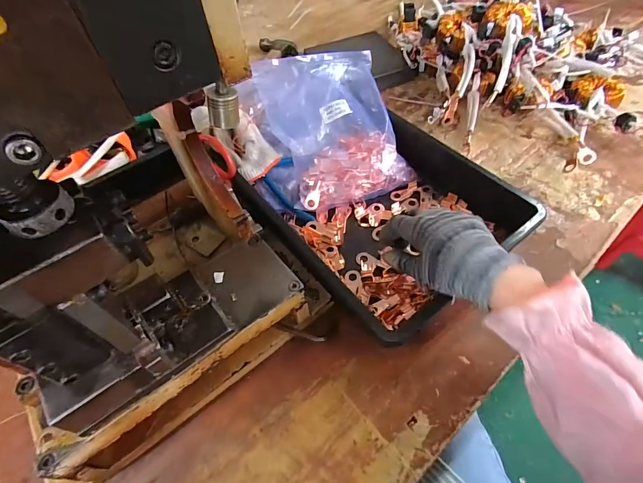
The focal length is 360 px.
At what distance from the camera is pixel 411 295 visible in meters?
0.407

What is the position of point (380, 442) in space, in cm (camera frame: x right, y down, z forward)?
(5.5, 18.8, 33.7)

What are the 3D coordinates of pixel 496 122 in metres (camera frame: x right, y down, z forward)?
(0.291, -0.198, 0.600)

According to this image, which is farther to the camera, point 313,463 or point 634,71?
point 634,71

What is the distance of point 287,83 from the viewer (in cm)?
52.0

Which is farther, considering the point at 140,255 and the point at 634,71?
the point at 634,71

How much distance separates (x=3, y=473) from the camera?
1.115ft

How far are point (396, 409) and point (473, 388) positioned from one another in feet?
0.275

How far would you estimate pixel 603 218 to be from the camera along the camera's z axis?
46.8cm

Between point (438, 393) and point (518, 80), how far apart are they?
19.38 inches

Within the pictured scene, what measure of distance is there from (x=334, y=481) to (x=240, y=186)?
1.133ft

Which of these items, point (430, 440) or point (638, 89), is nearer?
point (430, 440)

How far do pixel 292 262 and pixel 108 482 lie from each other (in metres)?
0.277

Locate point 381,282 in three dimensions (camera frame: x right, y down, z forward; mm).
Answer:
(71, 48, 423)

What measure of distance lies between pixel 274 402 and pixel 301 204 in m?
0.246

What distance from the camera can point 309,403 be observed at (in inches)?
14.21

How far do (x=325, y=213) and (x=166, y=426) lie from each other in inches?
12.02

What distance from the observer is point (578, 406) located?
0.256 meters

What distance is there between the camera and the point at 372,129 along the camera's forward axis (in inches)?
19.93

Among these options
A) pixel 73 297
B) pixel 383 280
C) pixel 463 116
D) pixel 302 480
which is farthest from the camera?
pixel 463 116

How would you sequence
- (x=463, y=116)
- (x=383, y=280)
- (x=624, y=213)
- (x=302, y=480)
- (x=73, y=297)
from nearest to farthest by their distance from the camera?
(x=73, y=297) < (x=302, y=480) < (x=383, y=280) < (x=624, y=213) < (x=463, y=116)

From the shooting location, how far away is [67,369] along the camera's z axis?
0.211 metres

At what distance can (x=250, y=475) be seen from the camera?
326 millimetres
